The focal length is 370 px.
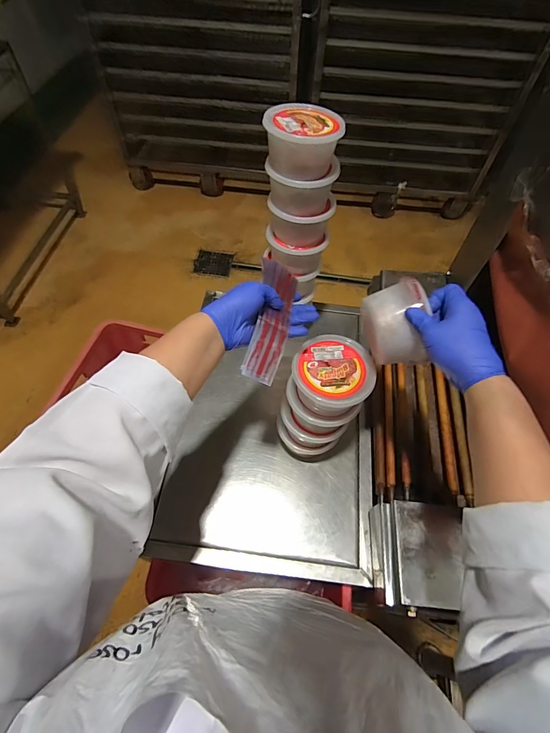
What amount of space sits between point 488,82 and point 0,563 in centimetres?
241.7

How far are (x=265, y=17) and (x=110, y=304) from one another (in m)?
1.566

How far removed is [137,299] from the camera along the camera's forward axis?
2.051m

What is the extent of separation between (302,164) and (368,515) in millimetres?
589

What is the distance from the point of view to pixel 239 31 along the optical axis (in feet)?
5.879

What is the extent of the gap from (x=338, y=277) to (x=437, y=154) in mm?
926

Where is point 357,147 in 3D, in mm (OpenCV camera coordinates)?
(518, -1371, 2306)

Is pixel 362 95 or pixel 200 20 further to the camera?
pixel 362 95

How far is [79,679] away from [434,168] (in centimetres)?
259.9

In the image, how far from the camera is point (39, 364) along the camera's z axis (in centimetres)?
183.3

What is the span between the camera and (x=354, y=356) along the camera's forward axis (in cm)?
54.5

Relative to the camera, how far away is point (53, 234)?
2030 millimetres

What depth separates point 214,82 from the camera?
2.016 meters

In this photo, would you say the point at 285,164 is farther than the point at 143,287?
No

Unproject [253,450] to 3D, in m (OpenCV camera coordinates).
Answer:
(-0.041, 0.162, 0.712)

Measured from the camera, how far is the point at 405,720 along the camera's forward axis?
0.200 meters

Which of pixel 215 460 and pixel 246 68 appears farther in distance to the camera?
pixel 246 68

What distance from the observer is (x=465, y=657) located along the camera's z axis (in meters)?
0.305

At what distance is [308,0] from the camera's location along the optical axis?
159.9 centimetres

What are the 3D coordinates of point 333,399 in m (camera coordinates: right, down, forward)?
(0.080, 0.045, 0.508)

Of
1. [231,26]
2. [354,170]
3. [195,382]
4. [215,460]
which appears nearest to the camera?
[195,382]

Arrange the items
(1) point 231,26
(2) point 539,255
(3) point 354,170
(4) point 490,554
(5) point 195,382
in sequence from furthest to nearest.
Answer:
(3) point 354,170 > (1) point 231,26 > (2) point 539,255 > (5) point 195,382 > (4) point 490,554

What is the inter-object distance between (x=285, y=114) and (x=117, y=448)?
1.708 ft
